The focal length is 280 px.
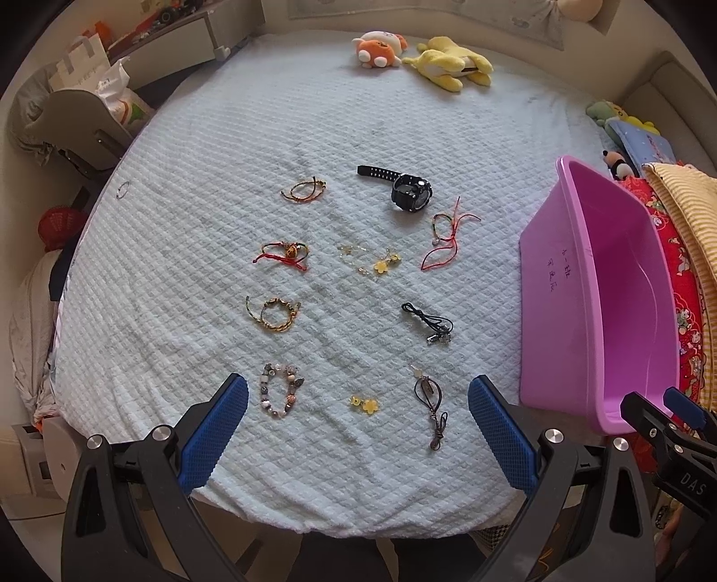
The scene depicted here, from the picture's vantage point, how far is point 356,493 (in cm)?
30.1

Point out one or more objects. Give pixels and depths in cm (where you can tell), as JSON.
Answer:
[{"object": "beaded bracelet", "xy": [281, 391]}, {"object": "black watch", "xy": [410, 190], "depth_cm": 39.5}, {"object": "blue blanket", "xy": [188, 148], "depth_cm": 47.8}]

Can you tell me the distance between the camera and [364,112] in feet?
1.656

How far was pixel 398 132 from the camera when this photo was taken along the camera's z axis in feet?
1.597

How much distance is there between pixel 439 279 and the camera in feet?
1.295

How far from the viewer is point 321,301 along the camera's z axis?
381mm

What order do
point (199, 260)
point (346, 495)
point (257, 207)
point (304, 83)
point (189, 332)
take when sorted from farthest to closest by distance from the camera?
point (304, 83), point (257, 207), point (199, 260), point (189, 332), point (346, 495)

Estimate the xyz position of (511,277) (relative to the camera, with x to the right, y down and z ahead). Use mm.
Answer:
(249, -36, 400)

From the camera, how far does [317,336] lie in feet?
1.202

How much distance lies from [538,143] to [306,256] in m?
0.645

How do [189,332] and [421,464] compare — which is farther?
[189,332]

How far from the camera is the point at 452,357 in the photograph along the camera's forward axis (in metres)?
0.357

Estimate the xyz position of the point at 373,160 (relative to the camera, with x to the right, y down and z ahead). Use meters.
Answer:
(0.027, -0.258, 0.461)

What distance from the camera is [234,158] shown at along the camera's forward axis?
464mm

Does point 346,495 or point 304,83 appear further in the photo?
point 304,83

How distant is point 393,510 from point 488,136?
28.94 inches

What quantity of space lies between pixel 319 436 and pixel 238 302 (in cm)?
22.2

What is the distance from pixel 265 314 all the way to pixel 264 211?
7.06 inches
